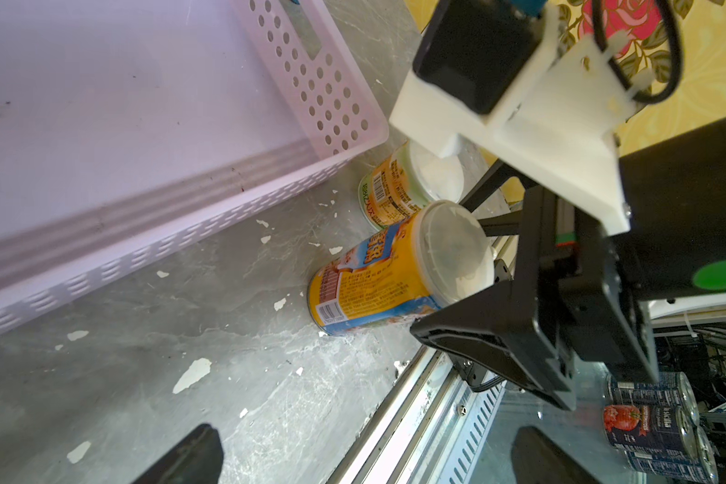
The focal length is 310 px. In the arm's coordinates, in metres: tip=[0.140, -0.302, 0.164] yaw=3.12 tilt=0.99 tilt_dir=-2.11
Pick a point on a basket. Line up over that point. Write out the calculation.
Basket: pixel (118, 125)
Spot straight below the gripper: (224, 411)
Gap right in the picture ≈ -0.098 m
Gap up in the picture ≈ 0.179 m
Picture right, in the arm's axes = (cos(yaw), sin(yaw)) = (cos(3.12), sin(3.12)) = (-1.000, 0.022)
Picture up, in the arm's axes = (-sin(yaw), cos(yaw)) = (-0.022, -1.000)
Move = gap right * picture right + gap up * picture up = -0.098 * (-1.000, 0.022) + 0.179 * (-0.022, -1.000) = (0.094, -0.181) m
Target = tip + move = (0.140, -0.302) + (0.094, -0.181) = (0.234, -0.483) m
Length of the move = sqrt(0.094^2 + (-0.181)^2) = 0.204 m
Lined up before moving (within 0.02 m)? 0.204 >= 0.02, so no
